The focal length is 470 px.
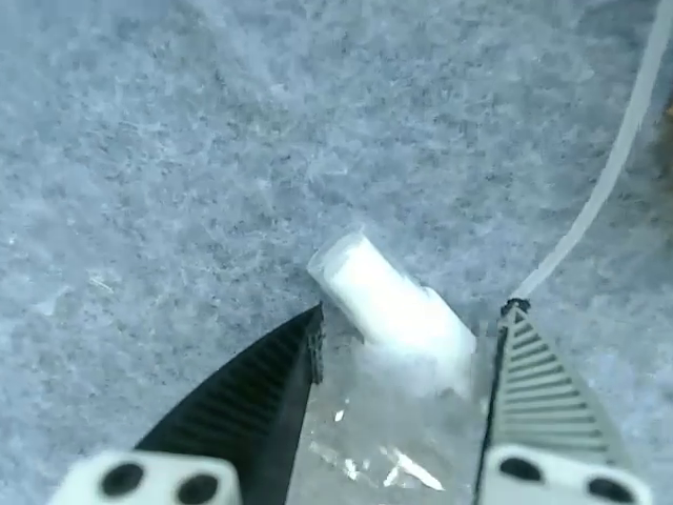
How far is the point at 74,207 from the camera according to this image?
0.390 ft

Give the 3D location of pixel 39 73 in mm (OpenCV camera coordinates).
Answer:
(-65, -39, 104)

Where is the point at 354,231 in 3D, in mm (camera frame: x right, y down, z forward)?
(5, -5, 116)

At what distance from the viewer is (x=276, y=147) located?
108 millimetres

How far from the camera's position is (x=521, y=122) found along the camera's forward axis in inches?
4.00

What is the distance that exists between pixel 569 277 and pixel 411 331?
41mm

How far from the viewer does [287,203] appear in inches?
4.48

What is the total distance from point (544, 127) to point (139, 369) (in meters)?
0.13

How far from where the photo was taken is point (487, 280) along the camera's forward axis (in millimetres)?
120

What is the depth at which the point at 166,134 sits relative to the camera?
0.356ft

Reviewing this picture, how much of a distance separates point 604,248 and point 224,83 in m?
0.10

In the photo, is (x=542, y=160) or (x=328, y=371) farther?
(x=328, y=371)

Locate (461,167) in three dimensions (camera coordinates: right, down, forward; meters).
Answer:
(0.028, -0.019, 0.107)

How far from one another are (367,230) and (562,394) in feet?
0.18

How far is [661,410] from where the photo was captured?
0.444 ft

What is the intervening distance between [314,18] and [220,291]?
0.233 feet

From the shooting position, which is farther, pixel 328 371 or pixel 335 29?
pixel 328 371

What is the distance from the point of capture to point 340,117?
104 mm

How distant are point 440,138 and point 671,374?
3.65 inches

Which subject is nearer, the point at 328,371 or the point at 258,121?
the point at 258,121

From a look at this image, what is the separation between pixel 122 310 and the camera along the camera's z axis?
0.436 ft
